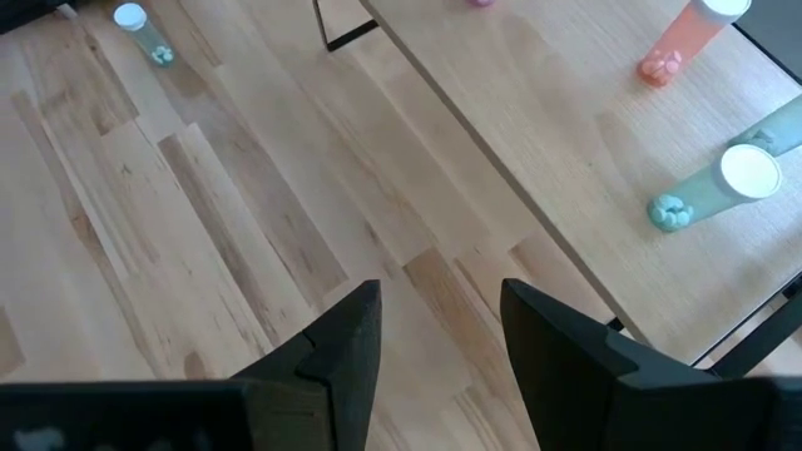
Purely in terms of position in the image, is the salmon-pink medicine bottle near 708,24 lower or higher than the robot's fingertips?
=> higher
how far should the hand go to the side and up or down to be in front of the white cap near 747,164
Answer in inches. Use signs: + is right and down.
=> (5.6, -0.7)
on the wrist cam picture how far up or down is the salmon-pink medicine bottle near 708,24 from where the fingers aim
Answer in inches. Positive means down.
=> -3.2
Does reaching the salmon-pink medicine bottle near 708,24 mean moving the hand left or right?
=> right
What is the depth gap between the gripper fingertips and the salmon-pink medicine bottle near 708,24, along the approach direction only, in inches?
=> 5.4
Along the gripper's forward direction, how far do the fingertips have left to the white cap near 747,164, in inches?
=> 3.2
